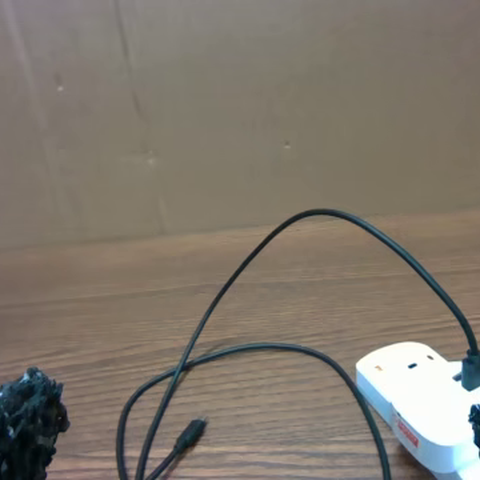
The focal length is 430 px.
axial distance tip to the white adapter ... 93 millimetres
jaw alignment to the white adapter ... 86 millimetres to the right; 124 millimetres down
